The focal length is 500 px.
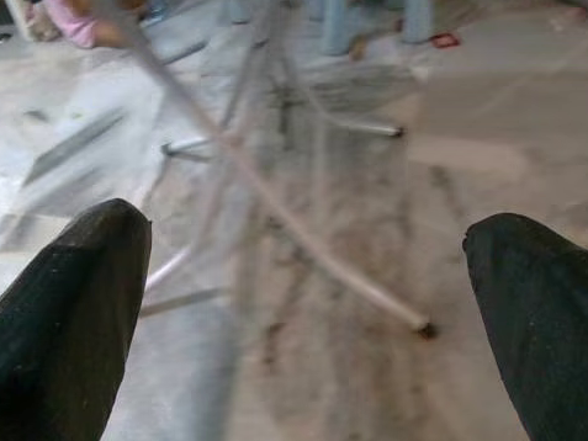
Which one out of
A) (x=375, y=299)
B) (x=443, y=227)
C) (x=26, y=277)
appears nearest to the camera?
(x=26, y=277)

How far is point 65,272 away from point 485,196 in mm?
1116

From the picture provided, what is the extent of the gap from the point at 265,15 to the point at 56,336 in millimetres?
619

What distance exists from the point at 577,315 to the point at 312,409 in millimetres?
822

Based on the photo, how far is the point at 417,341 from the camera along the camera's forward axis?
0.89 m

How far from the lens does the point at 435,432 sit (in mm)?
806

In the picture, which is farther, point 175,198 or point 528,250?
point 175,198

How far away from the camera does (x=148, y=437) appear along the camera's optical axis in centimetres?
81.9

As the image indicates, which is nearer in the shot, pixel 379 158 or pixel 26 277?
pixel 26 277

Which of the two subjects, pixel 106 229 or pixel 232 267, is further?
pixel 232 267

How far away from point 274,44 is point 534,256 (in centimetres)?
59.2

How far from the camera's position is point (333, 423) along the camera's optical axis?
0.82m

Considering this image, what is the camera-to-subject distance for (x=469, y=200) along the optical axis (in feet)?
3.56

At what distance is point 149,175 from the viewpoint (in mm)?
1248

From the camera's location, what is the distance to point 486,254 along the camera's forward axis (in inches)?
3.82

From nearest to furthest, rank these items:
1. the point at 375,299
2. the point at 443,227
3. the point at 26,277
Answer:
the point at 26,277 → the point at 375,299 → the point at 443,227

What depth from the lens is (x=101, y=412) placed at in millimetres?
75

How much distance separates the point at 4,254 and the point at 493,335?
1236mm

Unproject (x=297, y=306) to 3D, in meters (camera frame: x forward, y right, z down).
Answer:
(0.953, 0.006, 0.164)

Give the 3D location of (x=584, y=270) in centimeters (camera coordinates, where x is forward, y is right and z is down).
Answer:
(7.5, 4.3, 0.7)

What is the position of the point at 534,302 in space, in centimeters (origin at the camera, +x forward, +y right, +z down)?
(7.9, 3.7, 1.3)

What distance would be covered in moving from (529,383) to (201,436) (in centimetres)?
82.8

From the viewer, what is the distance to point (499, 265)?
91mm
